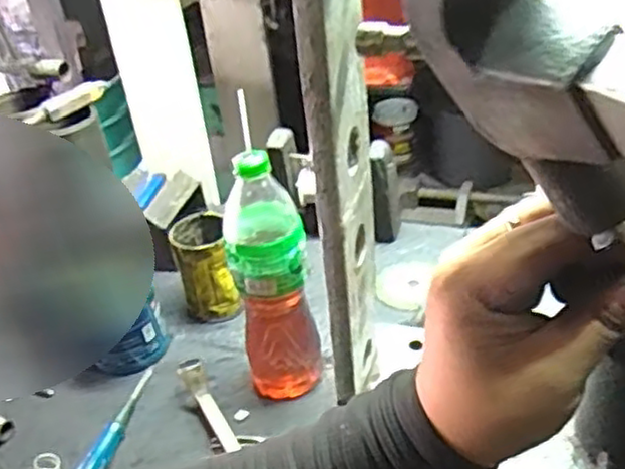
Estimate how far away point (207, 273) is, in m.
0.833
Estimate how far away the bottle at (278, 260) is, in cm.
70.4
